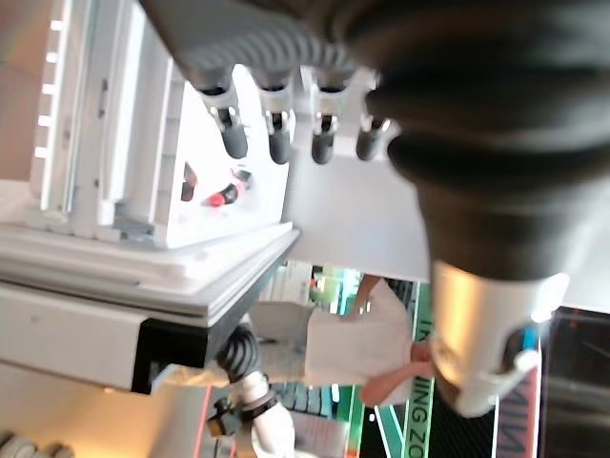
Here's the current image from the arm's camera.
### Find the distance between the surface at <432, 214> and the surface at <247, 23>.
roughly 2.4 inches

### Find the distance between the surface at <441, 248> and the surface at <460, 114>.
roughly 1.3 inches

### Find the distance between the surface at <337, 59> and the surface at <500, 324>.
roughly 3.3 inches

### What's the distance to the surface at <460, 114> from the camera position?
roughly 2.1 inches

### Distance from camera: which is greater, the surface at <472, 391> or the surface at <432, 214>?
the surface at <472, 391>

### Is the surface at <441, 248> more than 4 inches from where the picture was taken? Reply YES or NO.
NO

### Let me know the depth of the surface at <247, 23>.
roughly 2.7 inches

